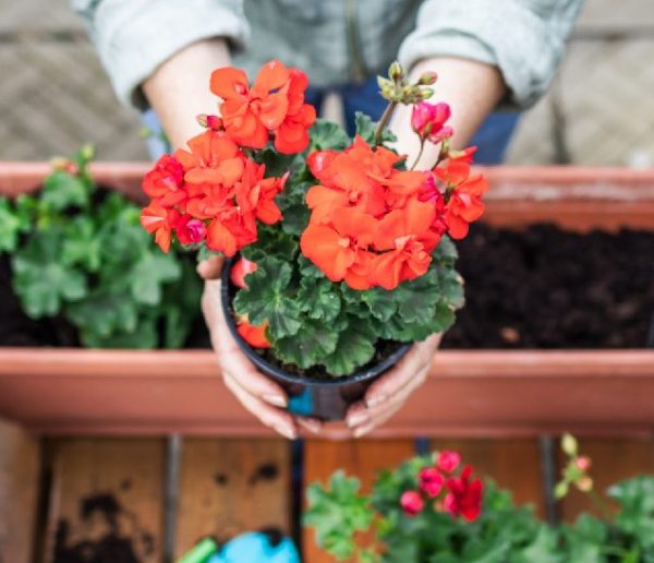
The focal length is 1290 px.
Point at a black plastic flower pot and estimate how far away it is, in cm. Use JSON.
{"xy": [311, 388], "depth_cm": 77.5}
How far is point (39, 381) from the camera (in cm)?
100.5
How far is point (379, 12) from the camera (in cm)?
95.3
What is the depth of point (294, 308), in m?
0.702
